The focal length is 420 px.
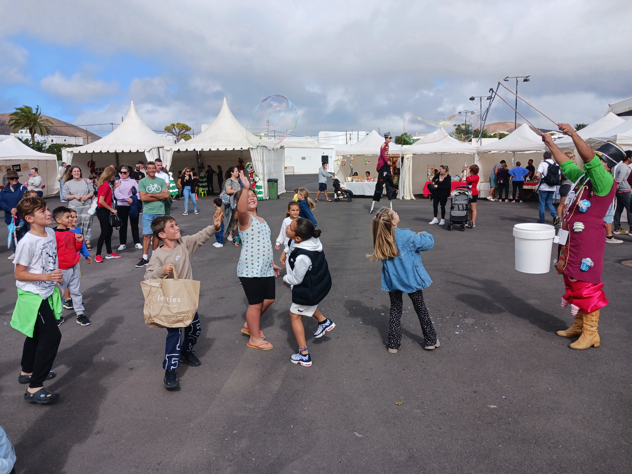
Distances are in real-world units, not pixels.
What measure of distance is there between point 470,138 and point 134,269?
12.1 metres

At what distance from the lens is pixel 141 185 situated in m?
7.70

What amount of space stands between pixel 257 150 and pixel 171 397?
1705cm

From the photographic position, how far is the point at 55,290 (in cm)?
368

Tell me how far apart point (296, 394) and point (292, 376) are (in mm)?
316

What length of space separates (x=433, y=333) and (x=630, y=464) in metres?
1.86

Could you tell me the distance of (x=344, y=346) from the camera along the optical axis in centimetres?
450

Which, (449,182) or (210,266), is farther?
(449,182)

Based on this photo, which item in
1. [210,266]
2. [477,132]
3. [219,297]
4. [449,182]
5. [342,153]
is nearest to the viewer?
[219,297]

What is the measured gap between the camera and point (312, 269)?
3.87 metres

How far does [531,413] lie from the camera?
324 centimetres

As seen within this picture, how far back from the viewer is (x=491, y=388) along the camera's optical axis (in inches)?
142

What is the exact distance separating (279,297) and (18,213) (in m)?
3.42

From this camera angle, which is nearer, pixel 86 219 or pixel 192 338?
pixel 192 338

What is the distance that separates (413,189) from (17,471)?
2151 centimetres

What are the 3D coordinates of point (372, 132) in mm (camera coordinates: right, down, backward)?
(2982, -5496, -22203)

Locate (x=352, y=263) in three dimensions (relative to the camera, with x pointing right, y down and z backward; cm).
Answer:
(68, 49, -788)

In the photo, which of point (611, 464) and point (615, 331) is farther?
point (615, 331)

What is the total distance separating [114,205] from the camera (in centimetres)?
1144

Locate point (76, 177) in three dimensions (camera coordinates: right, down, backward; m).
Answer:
(-4.53, -1.13, -8.01)

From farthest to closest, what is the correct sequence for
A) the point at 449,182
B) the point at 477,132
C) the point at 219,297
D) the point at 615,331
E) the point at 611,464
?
the point at 477,132 > the point at 449,182 > the point at 219,297 > the point at 615,331 > the point at 611,464

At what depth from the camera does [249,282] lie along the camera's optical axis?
4109 mm

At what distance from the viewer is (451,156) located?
2239cm
